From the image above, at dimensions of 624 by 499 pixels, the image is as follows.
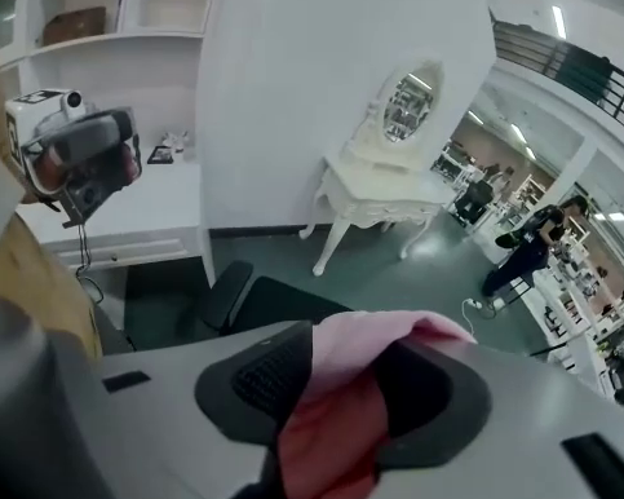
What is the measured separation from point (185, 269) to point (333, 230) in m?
0.859

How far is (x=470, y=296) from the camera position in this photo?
1.945 metres

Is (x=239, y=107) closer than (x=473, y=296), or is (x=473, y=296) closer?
(x=239, y=107)

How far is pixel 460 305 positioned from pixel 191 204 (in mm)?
2526

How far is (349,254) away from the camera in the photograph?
6.062 feet

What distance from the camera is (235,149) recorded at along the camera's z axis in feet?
3.350

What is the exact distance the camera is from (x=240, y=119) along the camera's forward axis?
35.16 inches

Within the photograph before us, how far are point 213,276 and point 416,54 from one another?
6.353 ft

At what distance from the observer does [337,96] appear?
929 mm

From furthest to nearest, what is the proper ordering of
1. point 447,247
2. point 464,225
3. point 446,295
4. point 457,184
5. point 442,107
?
point 457,184
point 464,225
point 447,247
point 446,295
point 442,107

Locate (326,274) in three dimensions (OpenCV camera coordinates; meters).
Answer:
(0.116, 0.213, 1.643)

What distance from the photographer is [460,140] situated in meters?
5.806

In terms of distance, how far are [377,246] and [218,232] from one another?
154.1cm

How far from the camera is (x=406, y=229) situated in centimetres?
239.9

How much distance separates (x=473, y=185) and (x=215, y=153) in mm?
4225

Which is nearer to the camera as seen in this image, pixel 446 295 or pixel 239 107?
pixel 239 107

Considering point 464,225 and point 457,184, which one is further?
point 457,184

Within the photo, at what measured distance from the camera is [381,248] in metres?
2.022

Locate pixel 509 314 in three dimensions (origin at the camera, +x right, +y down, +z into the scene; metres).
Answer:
(2.770, 1.046, 1.925)

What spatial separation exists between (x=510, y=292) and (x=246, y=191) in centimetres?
390.8

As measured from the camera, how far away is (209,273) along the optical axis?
979mm

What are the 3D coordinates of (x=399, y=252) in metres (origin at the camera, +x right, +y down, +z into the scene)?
(0.964, 0.049, 2.020)

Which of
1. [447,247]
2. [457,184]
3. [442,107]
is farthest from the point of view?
[457,184]
